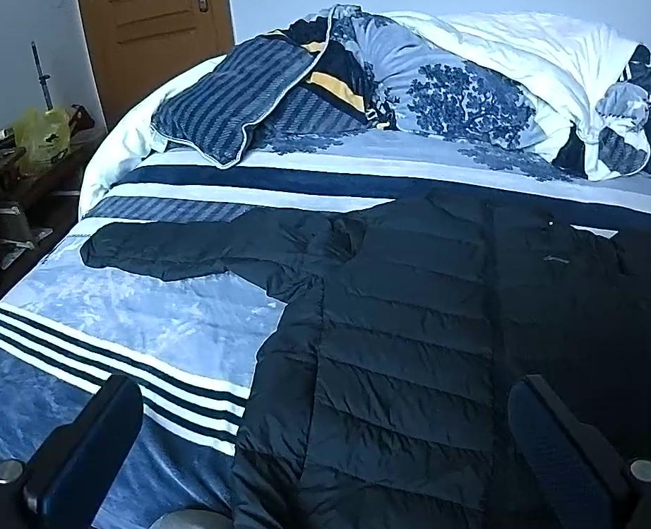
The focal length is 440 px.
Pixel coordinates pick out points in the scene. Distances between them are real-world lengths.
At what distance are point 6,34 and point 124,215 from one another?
1.728 meters

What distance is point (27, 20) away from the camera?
1.655 metres

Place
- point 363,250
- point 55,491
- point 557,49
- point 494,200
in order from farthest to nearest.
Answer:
point 557,49, point 494,200, point 363,250, point 55,491

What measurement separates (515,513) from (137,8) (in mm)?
2712

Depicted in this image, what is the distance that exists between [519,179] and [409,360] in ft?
2.001

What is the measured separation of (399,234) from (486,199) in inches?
10.73

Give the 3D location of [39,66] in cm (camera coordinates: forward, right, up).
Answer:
(168.3, -145.1, 99.9)

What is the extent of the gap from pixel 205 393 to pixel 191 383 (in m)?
0.025

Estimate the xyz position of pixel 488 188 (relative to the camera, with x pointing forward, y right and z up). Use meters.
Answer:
(0.855, 0.342, 0.158)

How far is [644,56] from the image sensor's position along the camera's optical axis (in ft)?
2.932

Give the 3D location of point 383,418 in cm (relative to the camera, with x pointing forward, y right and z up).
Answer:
(41.5, 5.9, -15.5)

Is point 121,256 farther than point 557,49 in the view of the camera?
No

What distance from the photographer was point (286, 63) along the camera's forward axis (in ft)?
3.547

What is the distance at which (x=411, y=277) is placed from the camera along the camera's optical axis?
584 millimetres

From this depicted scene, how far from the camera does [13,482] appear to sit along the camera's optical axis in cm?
6.1

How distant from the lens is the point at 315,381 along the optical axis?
0.451 meters

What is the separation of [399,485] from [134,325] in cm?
43.6

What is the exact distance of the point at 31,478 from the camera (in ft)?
0.209

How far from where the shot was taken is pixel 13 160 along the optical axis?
1.344m

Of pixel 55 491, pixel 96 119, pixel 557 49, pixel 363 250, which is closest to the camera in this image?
pixel 55 491

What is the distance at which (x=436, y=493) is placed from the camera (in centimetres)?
35.4

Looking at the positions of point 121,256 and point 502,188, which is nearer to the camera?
point 121,256

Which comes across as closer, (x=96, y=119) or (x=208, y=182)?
(x=208, y=182)
